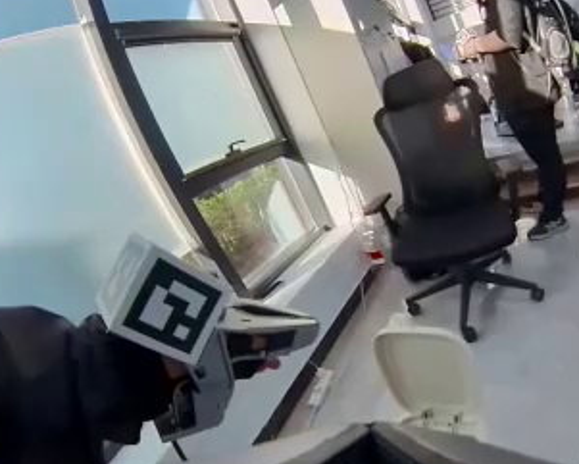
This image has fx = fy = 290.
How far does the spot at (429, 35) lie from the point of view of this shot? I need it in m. around 5.740 m
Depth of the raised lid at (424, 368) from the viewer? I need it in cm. around 42.4 cm
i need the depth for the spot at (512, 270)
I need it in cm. around 121.1 cm
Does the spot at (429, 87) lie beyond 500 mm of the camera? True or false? true
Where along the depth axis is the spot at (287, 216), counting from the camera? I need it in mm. around 2053 mm
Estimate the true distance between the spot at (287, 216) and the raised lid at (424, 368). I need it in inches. around 66.2 in
